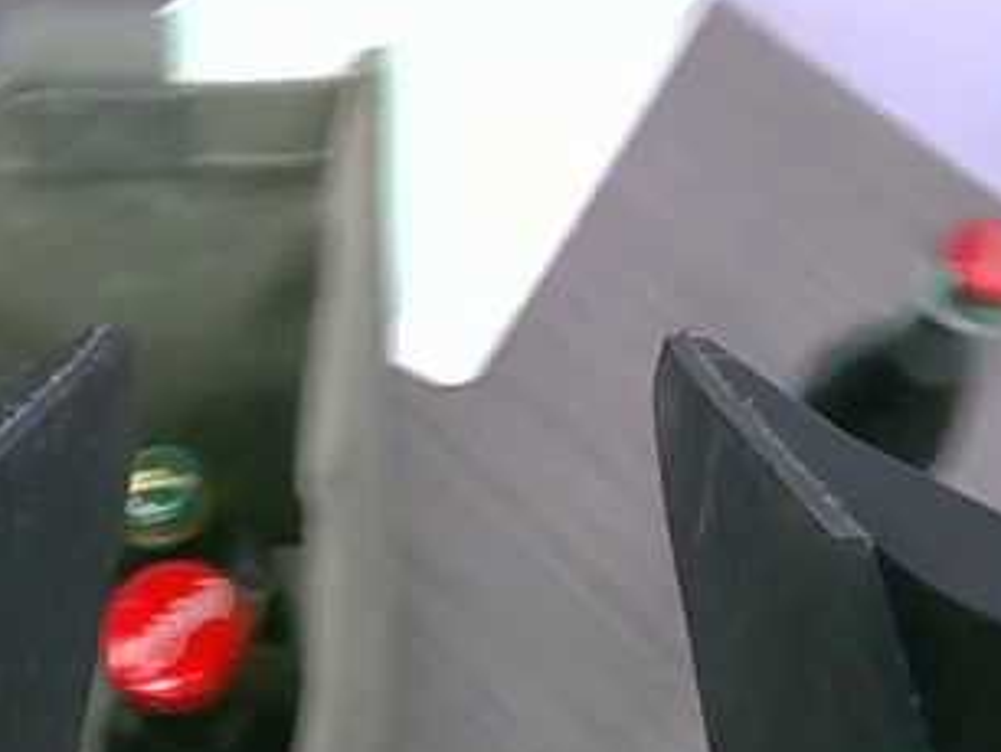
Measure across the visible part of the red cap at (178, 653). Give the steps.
True size ≈ 2.7 cm
Edges: (178, 560), (178, 714)
Apparent size = 714 − 560 = 154 px
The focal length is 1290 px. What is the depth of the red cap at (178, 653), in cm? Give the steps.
Depth = focal length × true size ÷ apparent size = 1290 × 2.7 ÷ 154 = 22.6 cm
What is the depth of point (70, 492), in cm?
12.1
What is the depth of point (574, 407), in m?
0.577
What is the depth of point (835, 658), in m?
0.088
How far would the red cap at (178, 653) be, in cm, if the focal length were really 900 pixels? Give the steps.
Depth = focal length × true size ÷ apparent size = 900 × 2.7 ÷ 154 = 15.8 cm
